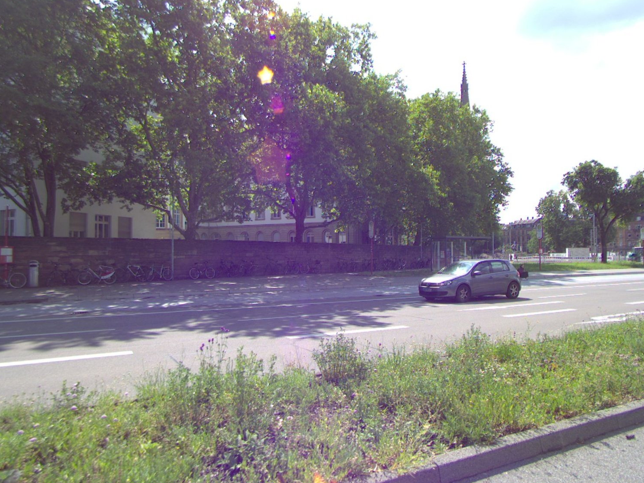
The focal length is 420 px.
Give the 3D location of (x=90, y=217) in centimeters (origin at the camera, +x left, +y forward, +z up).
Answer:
(1644, 2920, 164)

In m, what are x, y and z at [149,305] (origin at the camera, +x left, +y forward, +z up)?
(5.77, 13.82, -2.04)

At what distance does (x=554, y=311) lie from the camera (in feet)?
36.9

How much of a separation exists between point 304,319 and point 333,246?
77.1 ft

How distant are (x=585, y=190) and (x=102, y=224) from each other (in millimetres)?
47614

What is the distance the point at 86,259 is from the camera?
789 inches

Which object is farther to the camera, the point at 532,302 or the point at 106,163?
the point at 106,163

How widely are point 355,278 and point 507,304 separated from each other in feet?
34.6

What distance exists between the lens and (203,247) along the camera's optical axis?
2481cm

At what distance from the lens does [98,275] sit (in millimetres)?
19758

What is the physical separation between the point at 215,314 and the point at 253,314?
3.58 feet

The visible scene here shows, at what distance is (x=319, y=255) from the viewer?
106 ft

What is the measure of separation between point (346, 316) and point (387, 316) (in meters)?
1.03

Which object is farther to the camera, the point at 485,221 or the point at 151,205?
the point at 485,221

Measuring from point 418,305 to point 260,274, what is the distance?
14.1 meters

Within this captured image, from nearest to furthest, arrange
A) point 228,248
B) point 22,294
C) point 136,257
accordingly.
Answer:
point 22,294
point 136,257
point 228,248

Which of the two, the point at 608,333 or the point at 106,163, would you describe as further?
the point at 106,163

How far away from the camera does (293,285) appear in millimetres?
20377

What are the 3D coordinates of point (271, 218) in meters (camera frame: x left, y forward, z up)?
(7.95, 66.83, 3.43)

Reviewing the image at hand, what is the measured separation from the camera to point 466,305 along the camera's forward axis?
508 inches

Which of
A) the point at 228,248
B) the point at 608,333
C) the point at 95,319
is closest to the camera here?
the point at 608,333

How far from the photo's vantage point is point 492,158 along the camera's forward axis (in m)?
47.0

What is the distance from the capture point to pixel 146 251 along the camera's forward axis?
2239 cm
